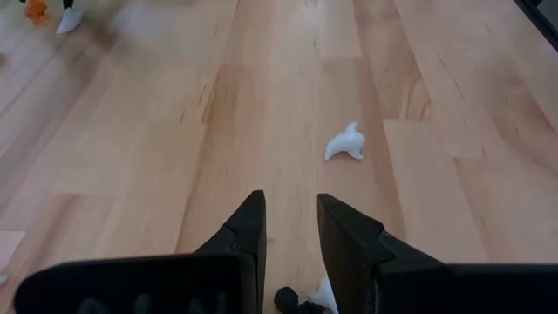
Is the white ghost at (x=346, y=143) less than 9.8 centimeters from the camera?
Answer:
No
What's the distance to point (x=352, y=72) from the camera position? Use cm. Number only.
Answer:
25.7
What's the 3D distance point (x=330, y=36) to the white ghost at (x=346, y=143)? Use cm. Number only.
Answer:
14.5
